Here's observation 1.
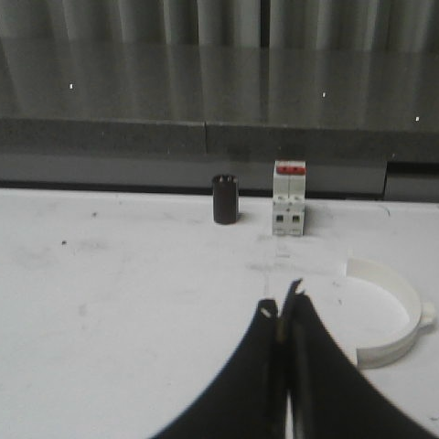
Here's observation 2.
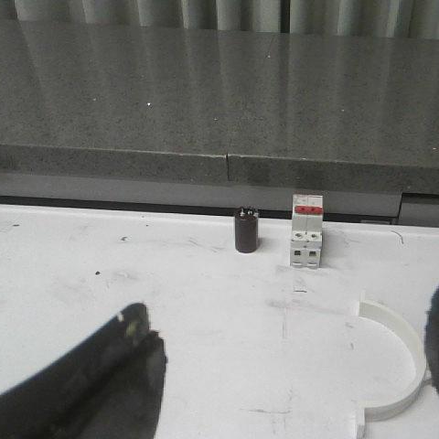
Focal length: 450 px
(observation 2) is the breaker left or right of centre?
Right.
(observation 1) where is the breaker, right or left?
Right.
